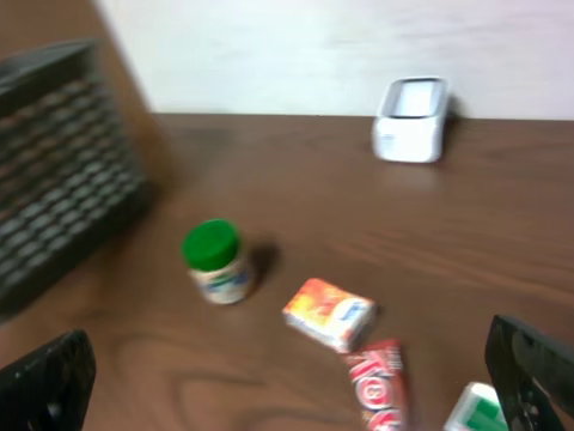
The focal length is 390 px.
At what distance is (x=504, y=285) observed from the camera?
383mm

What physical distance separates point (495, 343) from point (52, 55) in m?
0.78

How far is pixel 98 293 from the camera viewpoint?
0.55 metres

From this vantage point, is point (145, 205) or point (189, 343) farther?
point (145, 205)

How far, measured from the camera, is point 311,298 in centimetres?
40.0

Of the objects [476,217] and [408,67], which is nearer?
[476,217]

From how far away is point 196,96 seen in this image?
95.4 cm

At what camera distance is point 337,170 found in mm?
616

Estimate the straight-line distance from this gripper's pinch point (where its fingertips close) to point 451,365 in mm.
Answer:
299

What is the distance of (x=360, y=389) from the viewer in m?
0.34

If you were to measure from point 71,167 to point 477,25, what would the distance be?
622 mm

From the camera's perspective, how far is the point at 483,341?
3.57 inches

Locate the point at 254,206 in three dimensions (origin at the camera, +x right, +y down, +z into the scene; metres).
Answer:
(-0.051, -0.014, 0.604)

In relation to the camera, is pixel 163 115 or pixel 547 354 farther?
pixel 163 115

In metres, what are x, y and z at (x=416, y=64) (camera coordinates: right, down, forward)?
(0.208, -0.243, 0.622)

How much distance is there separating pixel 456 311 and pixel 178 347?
0.30 meters

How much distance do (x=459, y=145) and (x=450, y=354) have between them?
344 millimetres

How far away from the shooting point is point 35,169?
0.53 m

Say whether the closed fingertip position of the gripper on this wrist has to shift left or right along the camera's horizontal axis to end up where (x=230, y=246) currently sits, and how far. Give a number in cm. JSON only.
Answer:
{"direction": "left", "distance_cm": 6.1}

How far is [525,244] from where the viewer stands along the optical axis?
41.2 centimetres

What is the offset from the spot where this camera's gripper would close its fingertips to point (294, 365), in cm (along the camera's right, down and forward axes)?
(0.9, 11.2, 28.4)

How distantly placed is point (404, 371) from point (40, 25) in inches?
38.34

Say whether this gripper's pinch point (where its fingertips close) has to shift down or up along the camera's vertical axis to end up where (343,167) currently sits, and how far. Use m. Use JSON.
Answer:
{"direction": "up", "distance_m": 0.111}

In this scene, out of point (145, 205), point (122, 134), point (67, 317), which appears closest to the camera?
point (67, 317)

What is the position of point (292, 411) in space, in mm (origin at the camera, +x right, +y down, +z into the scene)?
(5, 175, 346)

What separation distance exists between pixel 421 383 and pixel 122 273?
0.43 metres

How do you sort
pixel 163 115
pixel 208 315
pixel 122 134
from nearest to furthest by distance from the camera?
pixel 208 315 < pixel 122 134 < pixel 163 115
